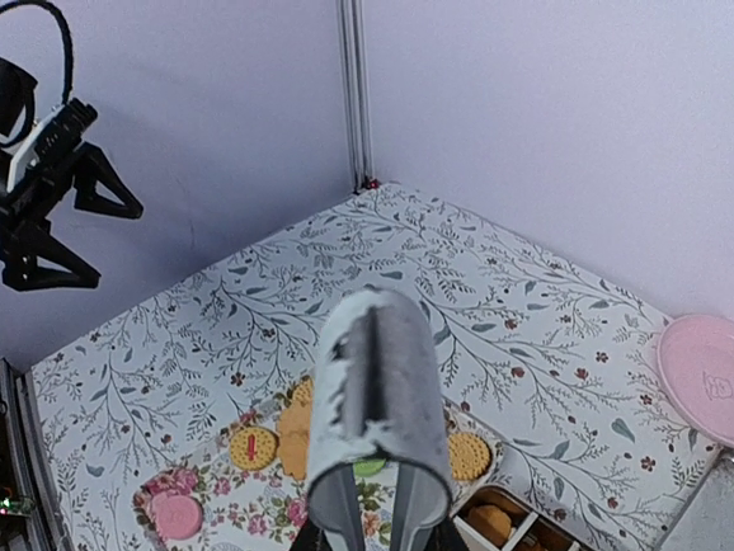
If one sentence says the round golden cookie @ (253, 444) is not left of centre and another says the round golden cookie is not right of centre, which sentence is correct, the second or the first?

the second

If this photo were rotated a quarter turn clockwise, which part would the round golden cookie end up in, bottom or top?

top

